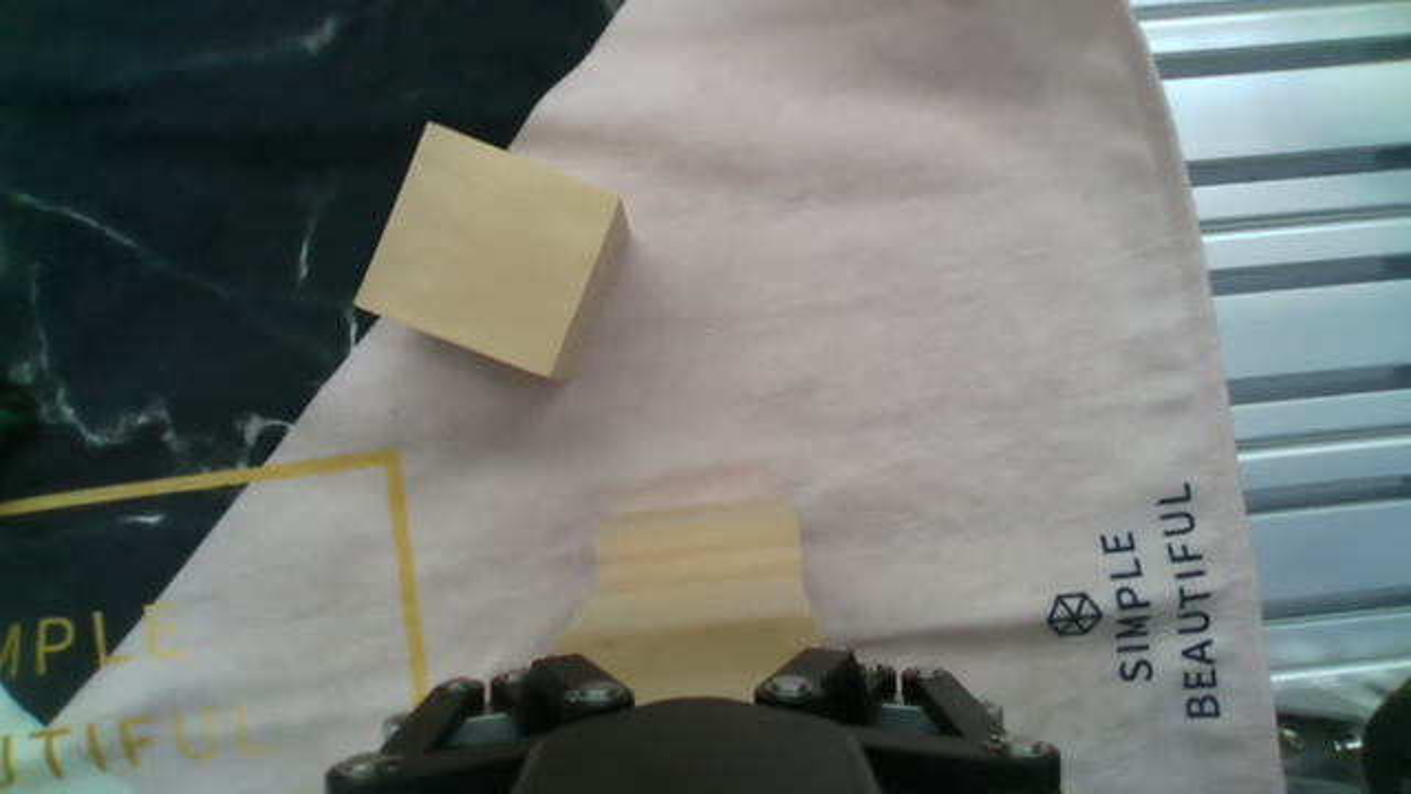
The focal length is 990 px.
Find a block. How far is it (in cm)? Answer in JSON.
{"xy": [501, 243], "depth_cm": 29.2}
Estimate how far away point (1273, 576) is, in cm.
35.6
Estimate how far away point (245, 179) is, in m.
0.347
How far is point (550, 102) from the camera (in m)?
0.350
